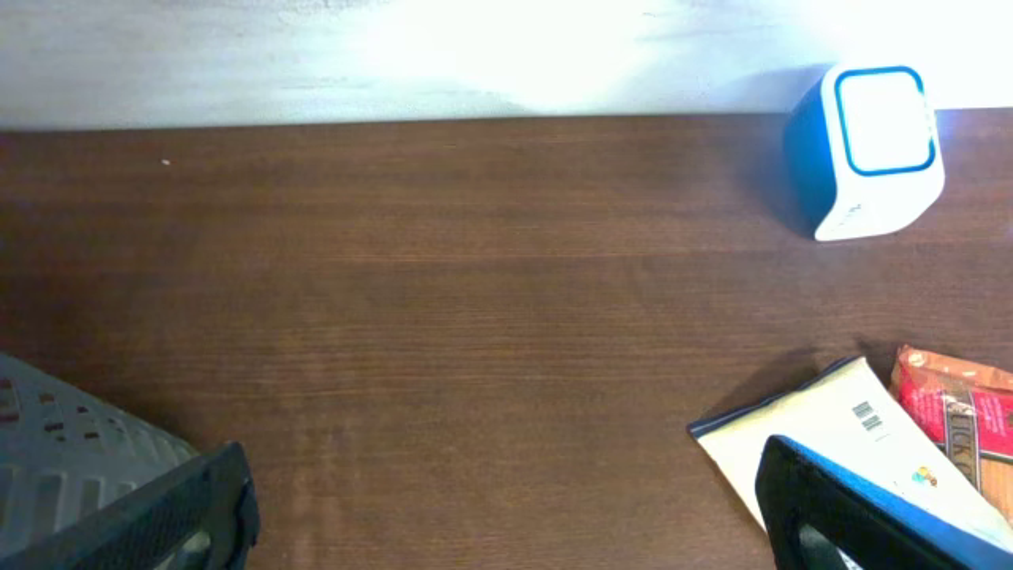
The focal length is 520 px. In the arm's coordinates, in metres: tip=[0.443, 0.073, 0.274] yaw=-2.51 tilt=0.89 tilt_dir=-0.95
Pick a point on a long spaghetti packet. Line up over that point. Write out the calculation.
Long spaghetti packet: pixel (952, 390)
Going straight down, the gripper lands at: (500, 510)
Offset right in the image: about 0.320 m
Offset up in the image: about 0.078 m
Image right, in the arm's axes = (cos(yaw), sin(yaw)) = (cos(-2.51), sin(-2.51)) = (-0.807, -0.590)
Image up, in the arm's axes = (-sin(yaw), cos(yaw)) = (0.590, -0.807)
Move = offset right * image right + offset up * image up = 0.320 * (-0.807, -0.590) + 0.078 * (0.590, -0.807) = (-0.212, -0.252) m
Goal = tip + move = (0.443, 0.073) + (-0.212, -0.252) = (0.231, -0.179) m
Distance to move = sqrt((-0.212)^2 + (-0.252)^2) = 0.329 m
Lined up already (within 0.02 m)? 0.329 >= 0.02, so no
